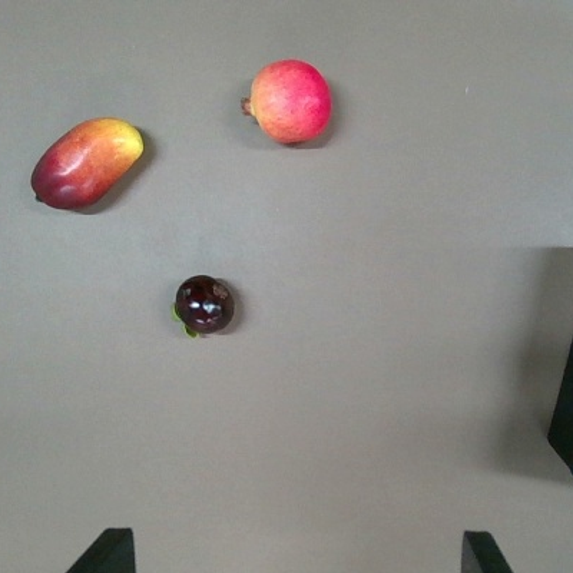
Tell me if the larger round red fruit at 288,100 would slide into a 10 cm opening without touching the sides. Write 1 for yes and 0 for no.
1
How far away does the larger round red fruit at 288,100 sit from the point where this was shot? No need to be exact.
The depth is 51 cm.
